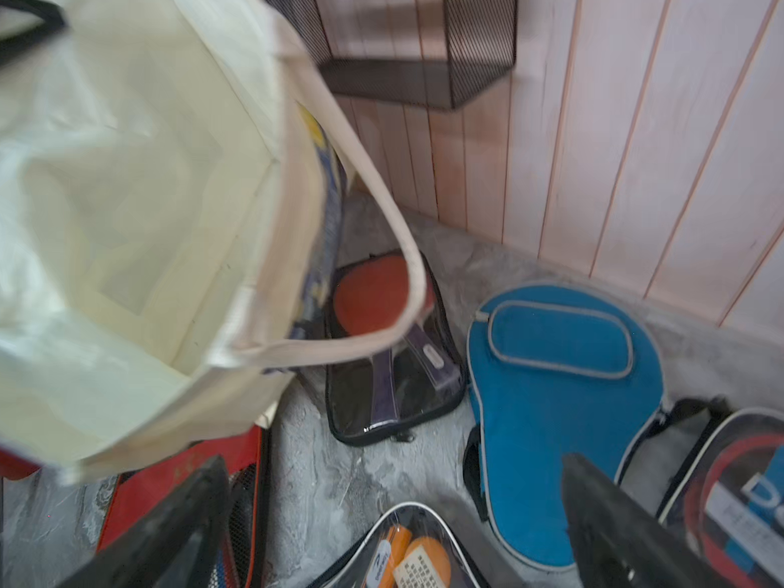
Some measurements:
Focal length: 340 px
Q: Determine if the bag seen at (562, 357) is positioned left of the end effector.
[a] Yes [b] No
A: b
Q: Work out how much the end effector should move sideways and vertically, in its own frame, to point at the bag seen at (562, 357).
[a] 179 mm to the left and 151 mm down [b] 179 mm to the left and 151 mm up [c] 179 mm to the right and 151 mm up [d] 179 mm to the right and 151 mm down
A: d
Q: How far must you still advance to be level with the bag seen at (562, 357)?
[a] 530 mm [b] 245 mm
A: b
